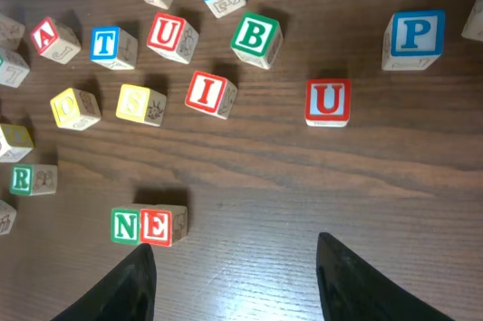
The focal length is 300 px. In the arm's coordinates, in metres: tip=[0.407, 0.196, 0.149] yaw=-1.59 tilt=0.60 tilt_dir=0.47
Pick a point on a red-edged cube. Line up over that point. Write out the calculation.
Red-edged cube: at (327, 111)
Going straight down, the gripper lands at: (286, 215)
Gap right in the image ~ 0.035 m
Gap up in the image ~ 0.077 m
Image right, in the arm's axes = (cos(yaw), sin(yaw)) = (cos(-1.59), sin(-1.59)) = (-0.019, -1.000)
Image up, in the arm's axes = (-sin(yaw), cos(yaw)) = (1.000, -0.019)
Move = gap right * image right + gap up * image up = 0.035 * (-0.019, -1.000) + 0.077 * (1.000, -0.019) = (0.076, -0.036) m
New position = tip + move = (0.407, 0.196) + (0.076, -0.036) = (0.483, 0.160) m
Distance to move = sqrt(0.076**2 + (-0.036)**2) = 0.084 m
Lined up before moving (within 0.02 m)? 0.084 >= 0.02, so no
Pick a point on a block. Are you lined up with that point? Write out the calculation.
Block: at (416, 27)
Going straight down, the gripper lands at: (286, 215)
Gap right in the image ~ 0.092 m
Gap up in the image ~ 0.129 m
Image right, in the arm's axes = (cos(yaw), sin(yaw)) = (cos(-1.59), sin(-1.59)) = (-0.019, -1.000)
Image up, in the arm's axes = (-sin(yaw), cos(yaw)) = (1.000, -0.019)
Move = gap right * image right + gap up * image up = 0.092 * (-0.019, -1.000) + 0.129 * (1.000, -0.019) = (0.127, -0.094) m
New position = tip + move = (0.407, 0.196) + (0.127, -0.094) = (0.534, 0.102) m
Distance to move = sqrt(0.127**2 + (-0.094)**2) = 0.158 m
Lined up (within 0.02 m)? 0.158 >= 0.02, so no
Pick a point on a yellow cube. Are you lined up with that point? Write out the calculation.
Yellow cube: at (142, 102)
Going straight down, the gripper lands at: (286, 215)
Gap right in the image ~ -0.117 m
Gap up in the image ~ 0.096 m
Image right, in the arm's axes = (cos(yaw), sin(yaw)) = (cos(-1.59), sin(-1.59)) = (-0.019, -1.000)
Image up, in the arm's axes = (-sin(yaw), cos(yaw)) = (1.000, -0.019)
Move = gap right * image right + gap up * image up = -0.117 * (-0.019, -1.000) + 0.096 * (1.000, -0.019) = (0.098, 0.115) m
New position = tip + move = (0.407, 0.196) + (0.098, 0.115) = (0.505, 0.311) m
Distance to move = sqrt(0.098**2 + 0.115**2) = 0.151 m
Lined up (within 0.02 m)? 0.151 >= 0.02, so no
